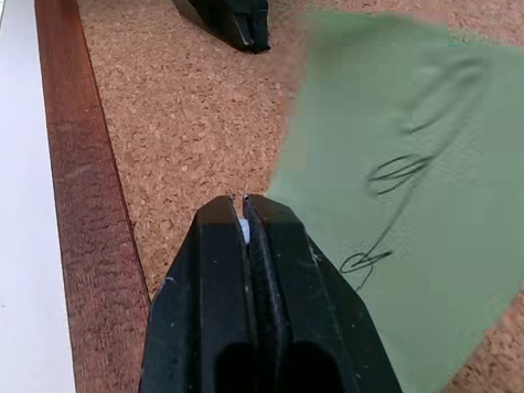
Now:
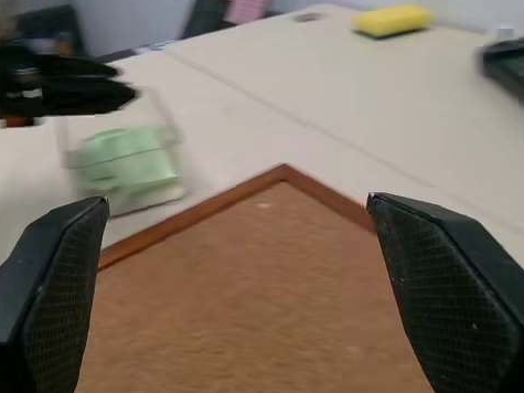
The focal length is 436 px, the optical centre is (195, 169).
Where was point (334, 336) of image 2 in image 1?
[521, 16]
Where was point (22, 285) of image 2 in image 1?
on the gripper
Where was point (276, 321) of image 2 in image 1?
out of view
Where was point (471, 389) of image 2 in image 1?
on the gripper
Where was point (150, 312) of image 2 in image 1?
out of view
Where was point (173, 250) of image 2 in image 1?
out of view
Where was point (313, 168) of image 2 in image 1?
out of view
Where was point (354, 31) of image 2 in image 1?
out of view
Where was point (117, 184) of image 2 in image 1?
out of view
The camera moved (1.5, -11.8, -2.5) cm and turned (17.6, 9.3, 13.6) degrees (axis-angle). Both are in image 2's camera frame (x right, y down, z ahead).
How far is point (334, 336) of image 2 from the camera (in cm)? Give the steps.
Match in image 1: (521, 16)
Lens distortion: small
With the camera's turn undone = (521, 16) rotated by (-17.6, -9.3, -13.6) degrees = (382, 109)
Disparity in y = 109 - 336 = -227 px
Pixels from centre = 109 - 169 = -60 px
Depth = (focal length * move down - pixels from centre * move ahead) / disparity = (436 * (-11.8) - (-60) * (-2.5)) / (-227) = (-5144.8 - 150) / (-227) = -5294.8 / (-227) = 23.3 cm
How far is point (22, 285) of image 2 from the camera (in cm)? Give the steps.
Match in image 1: it moves with the camera, so can't triangulate
Estimated depth ≈ 6.4 cm
